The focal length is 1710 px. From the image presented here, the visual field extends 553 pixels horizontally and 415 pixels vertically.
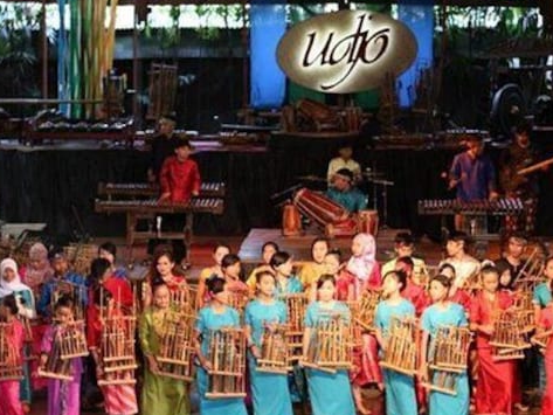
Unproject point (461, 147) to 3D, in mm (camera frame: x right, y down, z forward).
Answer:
(2075, -669, 19184)

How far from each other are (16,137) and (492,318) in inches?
374

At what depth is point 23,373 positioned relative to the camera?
1208cm

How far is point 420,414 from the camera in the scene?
12.4 metres

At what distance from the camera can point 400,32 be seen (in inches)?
723

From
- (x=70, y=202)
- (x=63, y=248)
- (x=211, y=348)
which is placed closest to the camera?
(x=211, y=348)

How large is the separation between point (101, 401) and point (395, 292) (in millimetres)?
2558

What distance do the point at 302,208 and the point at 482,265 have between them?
3482 millimetres

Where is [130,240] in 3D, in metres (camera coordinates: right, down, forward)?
(-1.39, 0.31, 16.35)

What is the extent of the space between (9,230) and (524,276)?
5.78 meters

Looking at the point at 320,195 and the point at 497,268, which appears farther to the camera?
the point at 320,195

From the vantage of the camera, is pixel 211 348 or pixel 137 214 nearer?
pixel 211 348

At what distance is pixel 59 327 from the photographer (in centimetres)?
1170

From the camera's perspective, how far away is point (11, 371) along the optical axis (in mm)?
11814

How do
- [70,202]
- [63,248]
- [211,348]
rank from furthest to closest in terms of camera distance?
[70,202] > [63,248] > [211,348]

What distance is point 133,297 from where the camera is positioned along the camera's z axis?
12.6 meters

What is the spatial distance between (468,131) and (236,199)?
3.00 m

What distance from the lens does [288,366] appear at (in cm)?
1179

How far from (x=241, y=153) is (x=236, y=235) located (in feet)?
3.04

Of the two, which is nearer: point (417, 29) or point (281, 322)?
point (281, 322)

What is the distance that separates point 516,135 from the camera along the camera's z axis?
1734 centimetres

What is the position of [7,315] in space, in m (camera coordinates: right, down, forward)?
(-1.87, 0.75, 11.99)

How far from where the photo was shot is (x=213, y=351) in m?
11.7
